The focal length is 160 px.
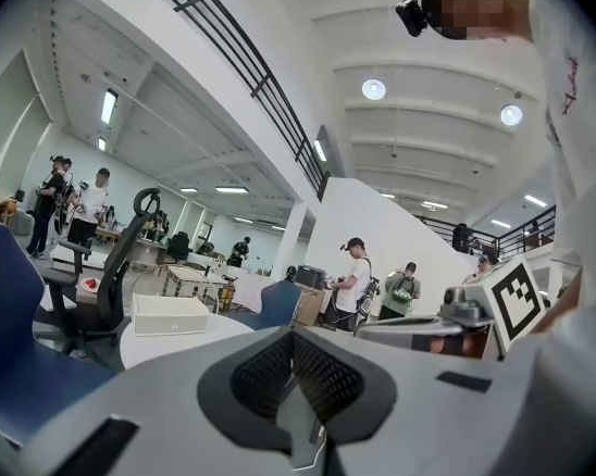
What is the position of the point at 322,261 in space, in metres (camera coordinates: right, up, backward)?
(0.597, -0.568, -3.936)

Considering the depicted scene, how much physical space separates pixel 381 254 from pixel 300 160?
2.789m

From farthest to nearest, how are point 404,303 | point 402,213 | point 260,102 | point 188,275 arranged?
point 402,213 > point 404,303 > point 260,102 > point 188,275

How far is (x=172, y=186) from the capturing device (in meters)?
4.453

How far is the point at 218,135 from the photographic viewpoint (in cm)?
237.8

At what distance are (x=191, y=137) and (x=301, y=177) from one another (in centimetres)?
231.0

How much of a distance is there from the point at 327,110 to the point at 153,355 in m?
5.363

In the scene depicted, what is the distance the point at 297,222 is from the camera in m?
3.559

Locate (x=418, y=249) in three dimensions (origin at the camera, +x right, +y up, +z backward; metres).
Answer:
(2.753, -0.236, -3.297)

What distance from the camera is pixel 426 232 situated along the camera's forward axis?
3.327 m

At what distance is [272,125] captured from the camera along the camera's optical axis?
2428mm

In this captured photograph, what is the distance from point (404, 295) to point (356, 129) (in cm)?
582.4

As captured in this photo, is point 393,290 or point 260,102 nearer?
point 260,102

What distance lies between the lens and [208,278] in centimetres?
189.1

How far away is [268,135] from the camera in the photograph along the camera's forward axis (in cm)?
217.3

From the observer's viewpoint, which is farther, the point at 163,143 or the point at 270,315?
the point at 163,143

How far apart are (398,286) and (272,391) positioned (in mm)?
3349

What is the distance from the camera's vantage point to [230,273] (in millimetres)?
3051

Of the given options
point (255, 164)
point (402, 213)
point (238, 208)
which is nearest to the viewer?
point (255, 164)

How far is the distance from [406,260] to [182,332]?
405.5cm

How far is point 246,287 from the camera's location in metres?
2.025

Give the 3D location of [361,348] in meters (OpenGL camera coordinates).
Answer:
(0.033, -0.057, -0.072)
